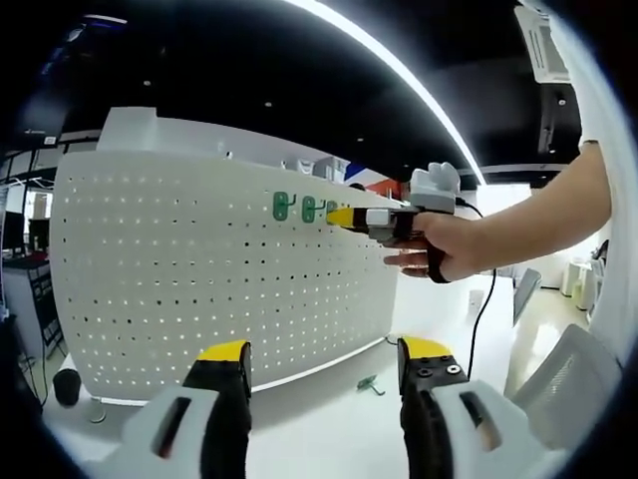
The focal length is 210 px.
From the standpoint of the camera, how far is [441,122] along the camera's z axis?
2.099 meters

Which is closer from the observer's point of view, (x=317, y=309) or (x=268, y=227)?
(x=268, y=227)

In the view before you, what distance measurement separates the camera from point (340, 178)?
3.198m

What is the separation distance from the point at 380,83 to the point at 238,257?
2.624 metres

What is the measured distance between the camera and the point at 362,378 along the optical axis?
34.8cm

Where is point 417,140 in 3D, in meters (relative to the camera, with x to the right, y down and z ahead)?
(1.653, -1.795, 3.095)

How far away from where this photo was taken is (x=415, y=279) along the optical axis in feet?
4.492

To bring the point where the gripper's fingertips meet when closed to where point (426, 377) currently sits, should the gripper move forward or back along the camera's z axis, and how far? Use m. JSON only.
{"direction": "back", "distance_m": 0.057}

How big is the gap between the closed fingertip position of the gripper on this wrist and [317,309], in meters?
0.255

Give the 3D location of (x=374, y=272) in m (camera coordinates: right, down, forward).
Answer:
(0.119, 0.067, 0.469)

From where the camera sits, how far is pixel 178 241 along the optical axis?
8.76 inches

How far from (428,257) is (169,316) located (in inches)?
14.22

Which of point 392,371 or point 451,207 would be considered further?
point 392,371

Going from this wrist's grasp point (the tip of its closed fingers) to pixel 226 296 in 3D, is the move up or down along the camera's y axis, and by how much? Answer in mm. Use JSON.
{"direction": "down", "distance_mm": 24}

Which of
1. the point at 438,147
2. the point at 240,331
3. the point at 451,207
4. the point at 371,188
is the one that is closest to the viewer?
the point at 451,207

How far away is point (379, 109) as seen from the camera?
238.6 cm

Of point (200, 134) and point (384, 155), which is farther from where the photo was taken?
point (384, 155)

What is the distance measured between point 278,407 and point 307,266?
0.246 metres

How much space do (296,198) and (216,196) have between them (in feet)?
0.415

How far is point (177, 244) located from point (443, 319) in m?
0.787

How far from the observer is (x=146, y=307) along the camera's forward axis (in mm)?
191

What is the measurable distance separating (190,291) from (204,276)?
0.029m

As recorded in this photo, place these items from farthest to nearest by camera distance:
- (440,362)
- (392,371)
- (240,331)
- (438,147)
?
(438,147) → (392,371) → (240,331) → (440,362)

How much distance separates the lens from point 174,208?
216 millimetres

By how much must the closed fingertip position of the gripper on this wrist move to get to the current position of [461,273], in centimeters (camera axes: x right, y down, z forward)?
(17.5, -1.3, 9.5)

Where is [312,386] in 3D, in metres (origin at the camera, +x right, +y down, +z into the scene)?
(-0.018, 0.262, 0.322)

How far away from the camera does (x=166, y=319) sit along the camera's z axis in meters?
0.210
